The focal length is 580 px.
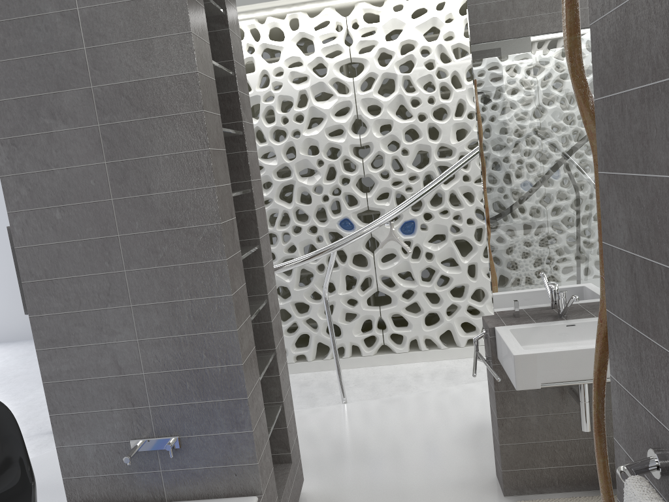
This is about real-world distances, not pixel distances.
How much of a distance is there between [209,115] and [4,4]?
80 centimetres

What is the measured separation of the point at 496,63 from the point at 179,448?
2.11m

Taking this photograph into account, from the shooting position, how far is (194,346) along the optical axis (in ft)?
7.12

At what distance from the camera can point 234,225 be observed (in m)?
2.26

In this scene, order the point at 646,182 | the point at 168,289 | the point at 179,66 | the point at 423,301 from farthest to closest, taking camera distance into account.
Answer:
the point at 423,301
the point at 168,289
the point at 179,66
the point at 646,182

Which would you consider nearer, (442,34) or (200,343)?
(200,343)

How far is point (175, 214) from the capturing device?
2.10m

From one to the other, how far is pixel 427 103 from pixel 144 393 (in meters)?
3.49

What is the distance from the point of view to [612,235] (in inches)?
41.5

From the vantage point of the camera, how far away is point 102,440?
2.26 meters

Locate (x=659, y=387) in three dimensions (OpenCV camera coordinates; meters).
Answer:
(0.52, 0.22, 0.93)

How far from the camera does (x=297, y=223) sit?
5.08 meters

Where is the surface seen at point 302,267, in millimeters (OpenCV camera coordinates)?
(-289, 149, 5174)

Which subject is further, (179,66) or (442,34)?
(442,34)

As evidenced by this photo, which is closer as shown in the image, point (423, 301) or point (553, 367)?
point (553, 367)

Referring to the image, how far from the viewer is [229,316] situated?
2.14 meters

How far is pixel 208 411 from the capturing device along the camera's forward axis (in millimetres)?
2207

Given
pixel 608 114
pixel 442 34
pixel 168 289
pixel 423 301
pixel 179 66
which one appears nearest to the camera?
pixel 608 114

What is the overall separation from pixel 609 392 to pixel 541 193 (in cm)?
97

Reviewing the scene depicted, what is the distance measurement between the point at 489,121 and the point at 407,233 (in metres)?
2.43

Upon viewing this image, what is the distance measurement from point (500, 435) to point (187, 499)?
1446mm

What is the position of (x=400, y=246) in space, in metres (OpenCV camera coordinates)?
(0.57, -0.04, 5.03)

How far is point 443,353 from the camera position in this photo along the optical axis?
5.15m
